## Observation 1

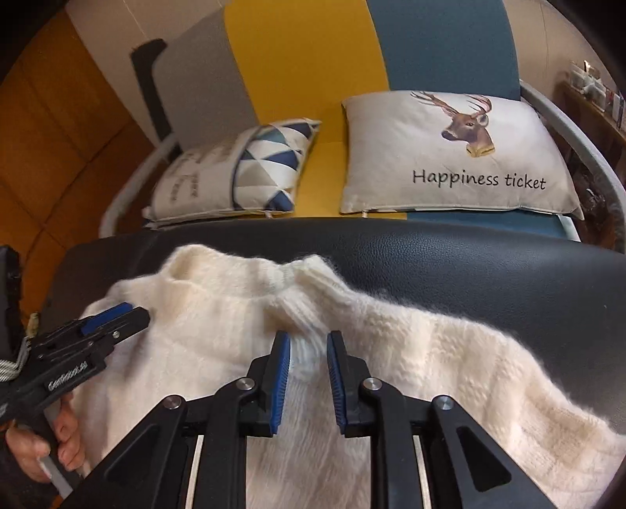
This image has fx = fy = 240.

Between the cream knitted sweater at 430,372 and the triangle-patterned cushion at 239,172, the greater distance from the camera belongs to the triangle-patterned cushion.
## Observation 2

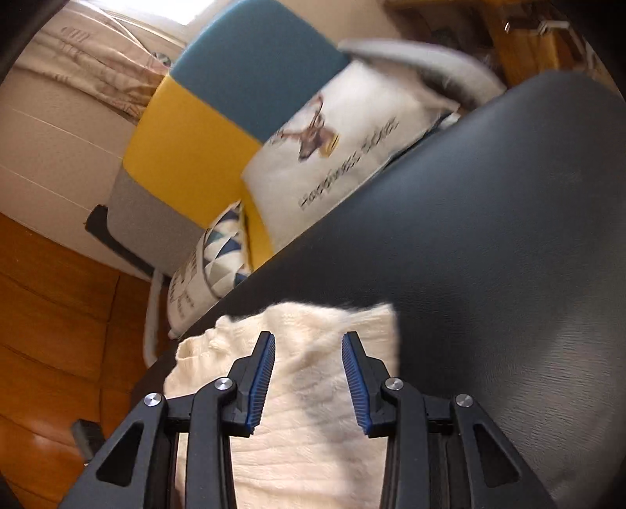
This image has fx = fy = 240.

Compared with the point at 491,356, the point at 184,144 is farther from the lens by 0.508 m.
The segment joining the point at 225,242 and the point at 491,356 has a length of 0.684 m.
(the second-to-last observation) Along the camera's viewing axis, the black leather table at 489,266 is 0.125 m out.
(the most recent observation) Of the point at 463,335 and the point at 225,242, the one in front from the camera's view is the point at 463,335.
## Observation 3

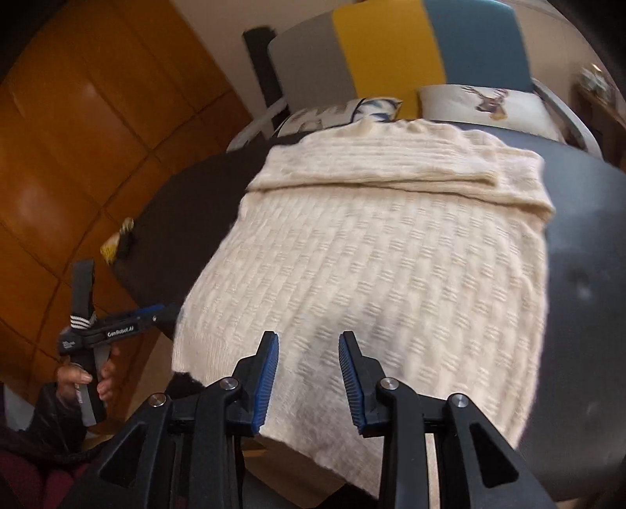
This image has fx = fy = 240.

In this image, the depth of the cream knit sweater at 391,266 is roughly 0.211 m.
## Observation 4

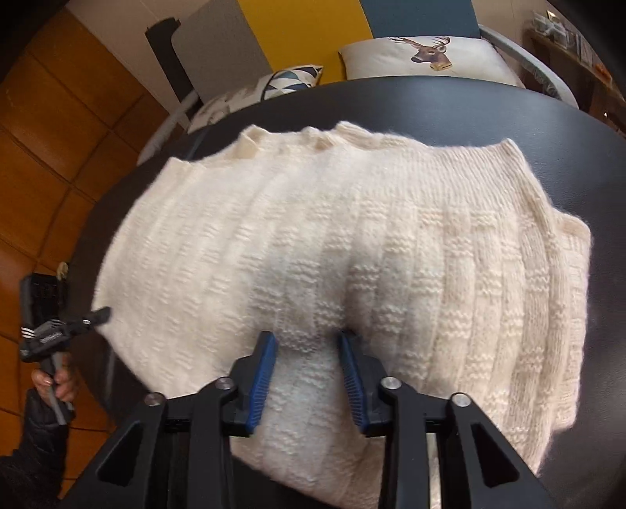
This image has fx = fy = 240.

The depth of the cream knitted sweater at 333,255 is 0.132 m.
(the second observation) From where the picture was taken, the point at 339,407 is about 0.154 m away.
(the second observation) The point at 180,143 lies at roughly 0.613 m from the camera.
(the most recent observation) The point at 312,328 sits 0.128 m from the camera.
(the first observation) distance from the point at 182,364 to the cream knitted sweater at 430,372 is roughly 0.152 m
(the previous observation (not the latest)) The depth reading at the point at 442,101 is 0.514 m.
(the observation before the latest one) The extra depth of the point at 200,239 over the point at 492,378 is 0.299 m.
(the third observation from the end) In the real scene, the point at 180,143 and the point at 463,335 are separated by 0.825 m, point to point.
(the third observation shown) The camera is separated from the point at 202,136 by 1.127 m.
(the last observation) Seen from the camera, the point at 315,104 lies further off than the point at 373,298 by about 0.167 m.
